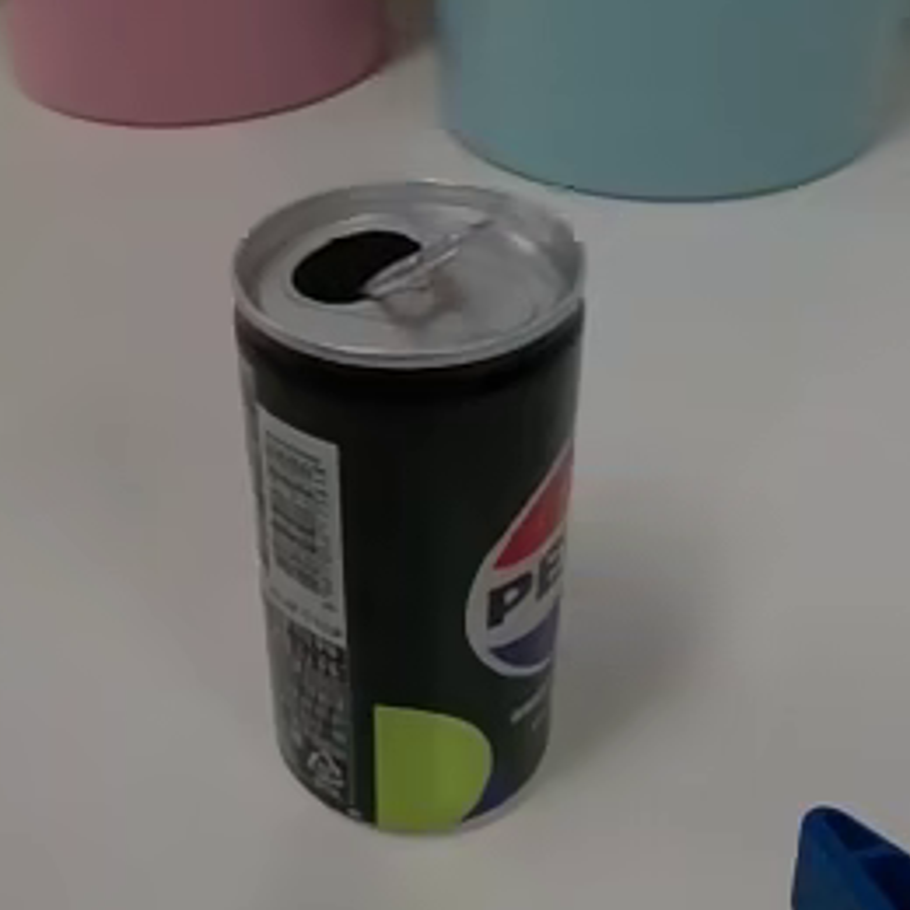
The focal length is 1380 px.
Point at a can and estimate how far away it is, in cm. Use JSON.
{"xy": [407, 400], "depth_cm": 18.7}
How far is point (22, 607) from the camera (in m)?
0.297
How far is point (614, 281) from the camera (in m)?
0.390
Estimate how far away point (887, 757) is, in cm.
25.1
